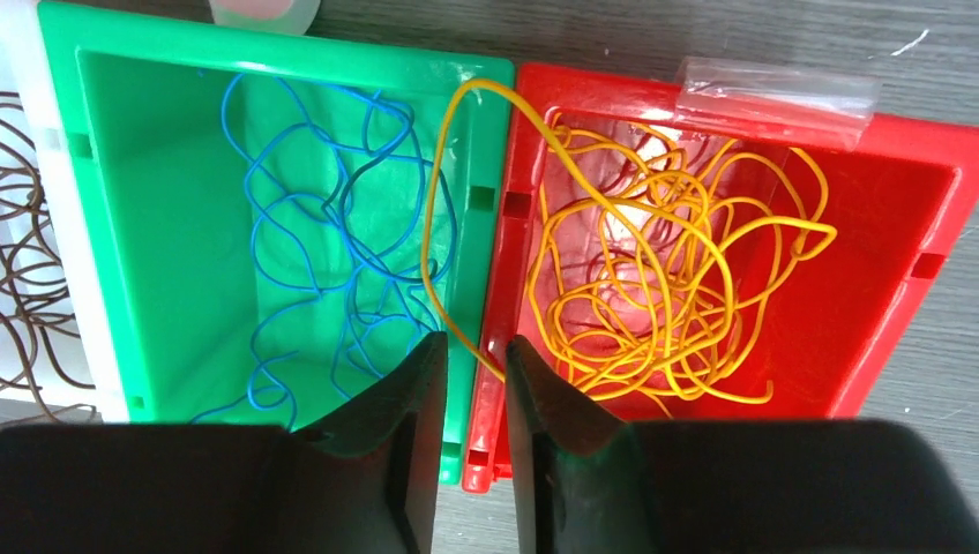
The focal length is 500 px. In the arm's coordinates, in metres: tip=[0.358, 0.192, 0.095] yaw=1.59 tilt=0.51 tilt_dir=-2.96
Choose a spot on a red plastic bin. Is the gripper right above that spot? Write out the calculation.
Red plastic bin: at (844, 305)
Where the gripper would land: (473, 341)
Offset right in the picture ~ 0.112 m
Offset up in the picture ~ 0.010 m
Picture right, in the arm's axes = (cos(yaw), sin(yaw)) = (cos(1.59), sin(1.59)) = (-0.019, 1.000)
Picture up, in the arm's axes = (-sin(yaw), cos(yaw)) = (-1.000, -0.019)
Move = offset right * picture right + offset up * picture up = 0.112 * (-0.019, 1.000) + 0.010 * (-1.000, -0.019) = (-0.012, 0.112) m
Goal = tip + move = (0.358, 0.192) + (-0.012, 0.112) = (0.346, 0.304) m
Length of the move = sqrt((-0.012)**2 + 0.112**2) = 0.113 m
Lined up (within 0.02 m)? 0.113 >= 0.02, so no
